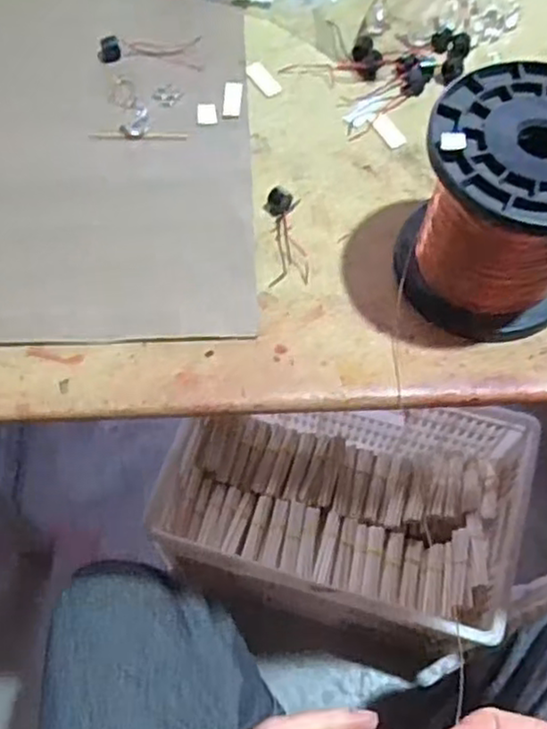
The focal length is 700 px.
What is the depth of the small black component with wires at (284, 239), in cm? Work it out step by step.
Edges: (275, 185), (282, 281)
Real span ≈ 5.3 cm
Apparent span = √((282 - 275)² + (281 - 185)²) = 96 px
Distance from the camera = focal length × real span / apparent span = 700 × 5.3 / 96 = 38.6 cm
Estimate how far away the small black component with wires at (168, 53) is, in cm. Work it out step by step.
Edges: (98, 60), (199, 62)
Real span ≈ 6.3 cm
Apparent span = √((199 - 98)² + (62 - 60)²) = 101 px
Distance from the camera = focal length × real span / apparent span = 700 × 6.3 / 101 = 43.7 cm
